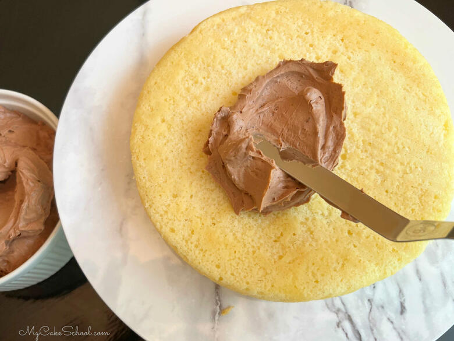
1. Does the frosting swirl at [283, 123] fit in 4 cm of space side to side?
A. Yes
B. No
B. No
